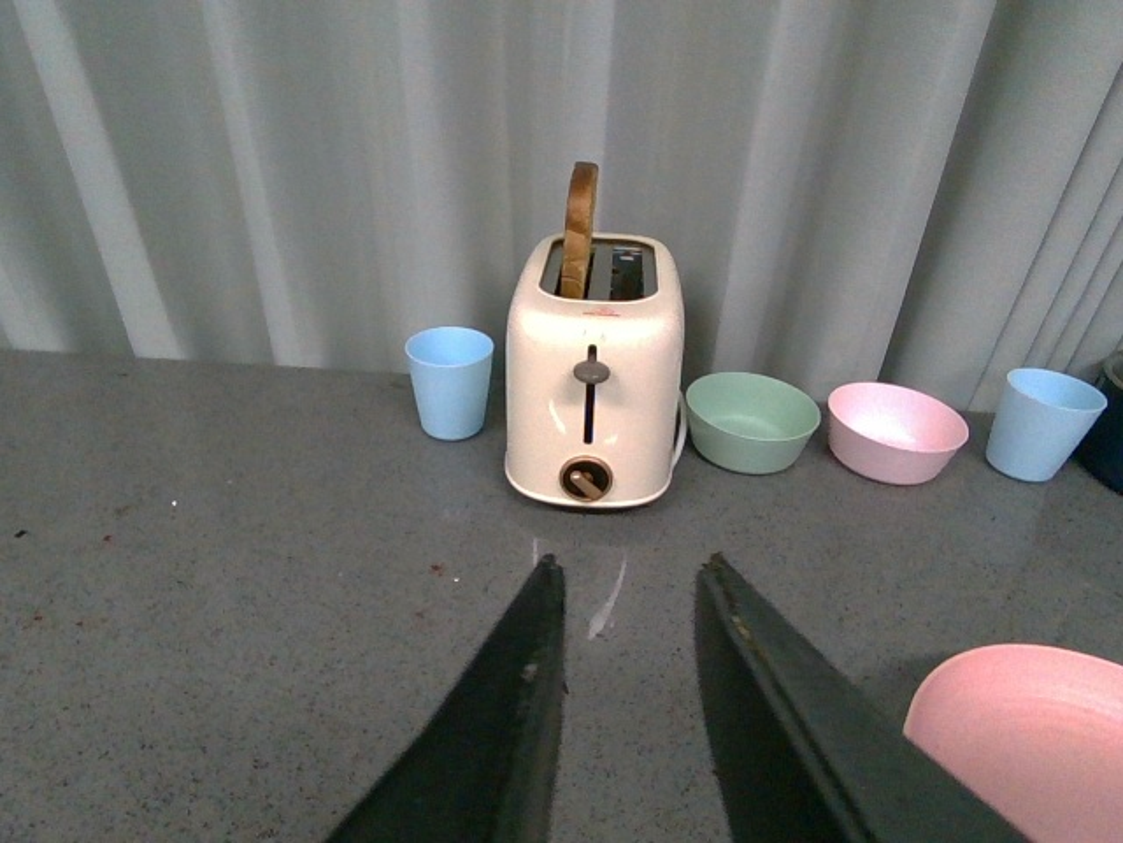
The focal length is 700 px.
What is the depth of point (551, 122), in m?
0.623
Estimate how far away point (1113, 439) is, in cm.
62.1
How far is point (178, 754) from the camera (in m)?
0.373
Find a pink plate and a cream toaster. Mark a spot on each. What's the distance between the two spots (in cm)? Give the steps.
Pink plate: at (1020, 719), depth ≈ 40.7 cm
Cream toaster: at (593, 360), depth ≈ 46.9 cm
Gap in the image plane ≈ 32.8 cm
Depth gap = 46.9 - 40.7 = 6.2 cm
Distance = sqrt(gap in the image plane^2 + depth gap^2) = sqrt(32.8^2 + 6.2^2) = 33.4 cm
